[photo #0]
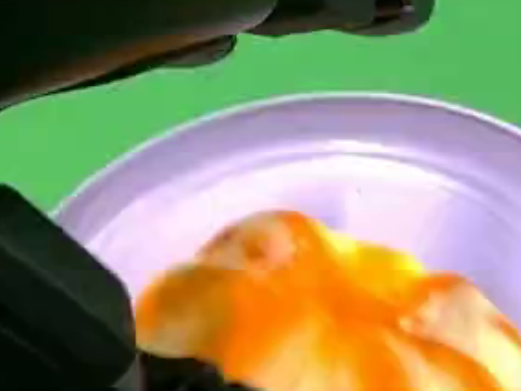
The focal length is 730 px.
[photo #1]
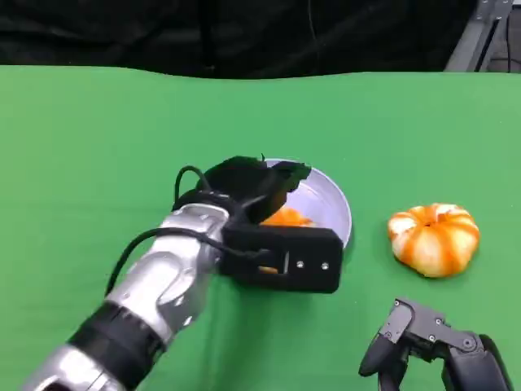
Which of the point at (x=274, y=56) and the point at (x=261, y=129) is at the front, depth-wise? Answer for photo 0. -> the point at (x=261, y=129)
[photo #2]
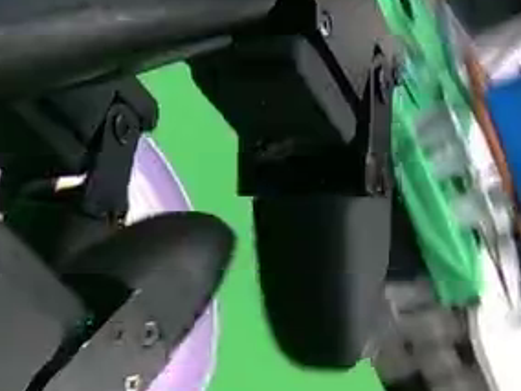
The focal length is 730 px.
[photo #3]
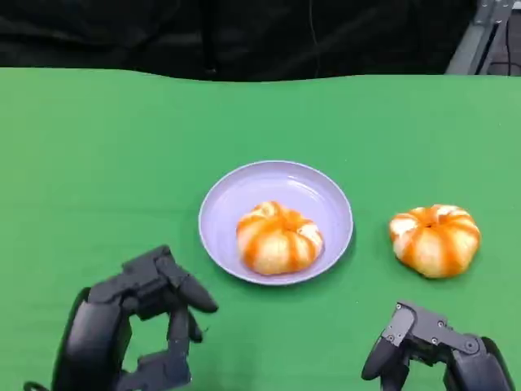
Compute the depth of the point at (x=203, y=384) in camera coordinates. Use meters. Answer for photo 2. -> ~0.427 m
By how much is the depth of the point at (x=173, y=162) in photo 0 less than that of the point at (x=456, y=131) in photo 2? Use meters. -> 0.815 m
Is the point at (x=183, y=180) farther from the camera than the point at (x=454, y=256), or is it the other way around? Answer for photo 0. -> the point at (x=183, y=180)
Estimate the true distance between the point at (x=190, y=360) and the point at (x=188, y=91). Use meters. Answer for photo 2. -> ~0.254 m
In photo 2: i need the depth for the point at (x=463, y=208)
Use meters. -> ~1.176 m
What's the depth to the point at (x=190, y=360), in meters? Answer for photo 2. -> ~0.436 m
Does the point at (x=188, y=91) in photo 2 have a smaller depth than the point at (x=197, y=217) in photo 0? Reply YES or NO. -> NO
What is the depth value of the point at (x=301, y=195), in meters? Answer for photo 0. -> ~0.279 m
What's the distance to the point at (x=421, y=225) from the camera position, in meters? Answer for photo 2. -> ~1.108 m
